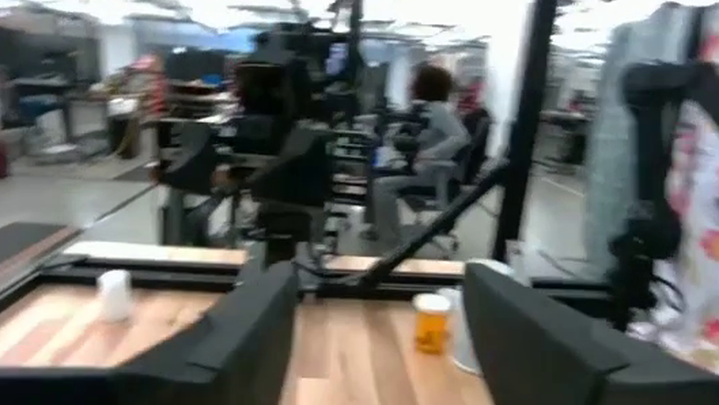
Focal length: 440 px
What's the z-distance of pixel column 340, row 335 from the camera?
611 millimetres
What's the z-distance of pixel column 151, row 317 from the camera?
609 millimetres
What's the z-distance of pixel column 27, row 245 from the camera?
2685 millimetres
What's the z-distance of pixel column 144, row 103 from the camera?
4737 millimetres
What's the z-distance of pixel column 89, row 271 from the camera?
691 millimetres
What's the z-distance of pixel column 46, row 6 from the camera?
4275 millimetres
